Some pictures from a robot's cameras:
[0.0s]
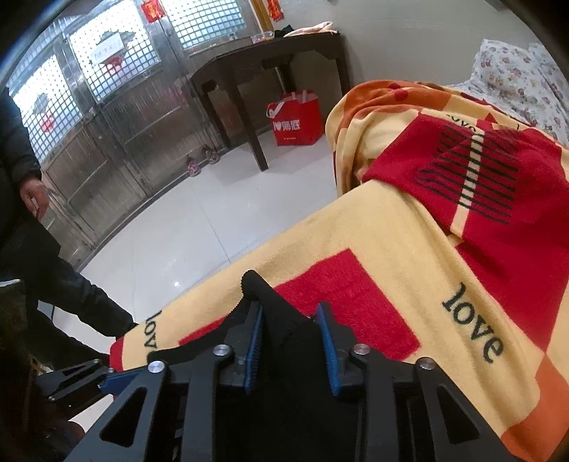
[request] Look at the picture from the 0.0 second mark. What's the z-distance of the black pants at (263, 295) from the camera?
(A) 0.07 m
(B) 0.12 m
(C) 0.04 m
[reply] (B)
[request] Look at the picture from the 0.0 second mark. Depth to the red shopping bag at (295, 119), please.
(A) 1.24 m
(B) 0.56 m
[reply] (A)
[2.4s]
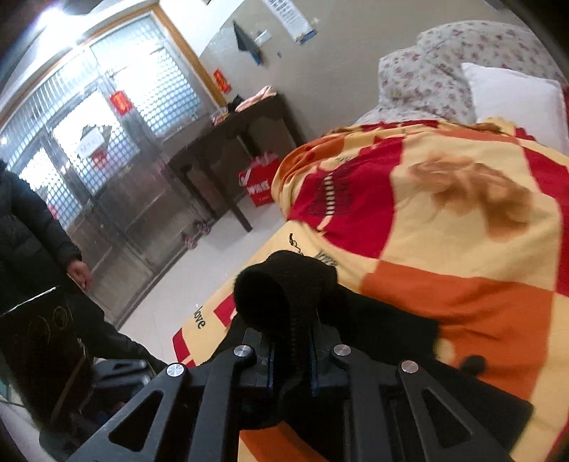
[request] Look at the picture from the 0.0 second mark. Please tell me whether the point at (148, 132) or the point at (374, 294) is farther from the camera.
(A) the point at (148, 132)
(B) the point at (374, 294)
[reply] (A)
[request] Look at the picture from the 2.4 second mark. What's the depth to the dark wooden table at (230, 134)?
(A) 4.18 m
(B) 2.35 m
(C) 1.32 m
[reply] (C)
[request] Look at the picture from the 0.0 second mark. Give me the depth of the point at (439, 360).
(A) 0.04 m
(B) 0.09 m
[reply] (B)
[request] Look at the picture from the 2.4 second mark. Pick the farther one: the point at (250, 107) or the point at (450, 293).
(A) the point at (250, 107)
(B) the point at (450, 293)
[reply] (A)
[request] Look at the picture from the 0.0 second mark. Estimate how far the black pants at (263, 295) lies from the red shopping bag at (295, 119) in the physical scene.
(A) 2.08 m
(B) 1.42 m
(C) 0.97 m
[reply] (B)
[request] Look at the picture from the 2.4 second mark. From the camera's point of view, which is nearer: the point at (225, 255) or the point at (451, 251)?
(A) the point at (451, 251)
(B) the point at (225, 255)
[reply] (A)
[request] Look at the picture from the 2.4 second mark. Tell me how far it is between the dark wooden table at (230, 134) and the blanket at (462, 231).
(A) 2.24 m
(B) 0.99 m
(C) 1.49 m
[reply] (C)
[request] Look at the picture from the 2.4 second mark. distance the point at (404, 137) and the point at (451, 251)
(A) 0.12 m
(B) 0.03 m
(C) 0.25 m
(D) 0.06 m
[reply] (C)
